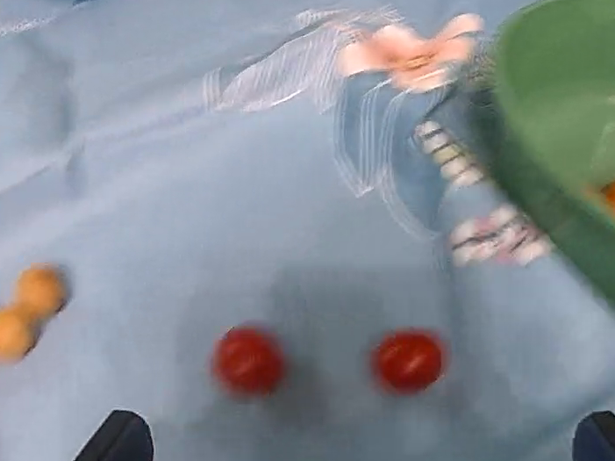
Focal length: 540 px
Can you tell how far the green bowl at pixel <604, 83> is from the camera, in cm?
The depth is 30.1cm.
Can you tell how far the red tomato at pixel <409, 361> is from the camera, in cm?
The depth is 20.8cm.
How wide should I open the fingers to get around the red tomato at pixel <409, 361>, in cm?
I'd estimate 2.9cm.
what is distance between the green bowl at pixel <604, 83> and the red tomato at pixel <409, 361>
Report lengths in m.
0.221m
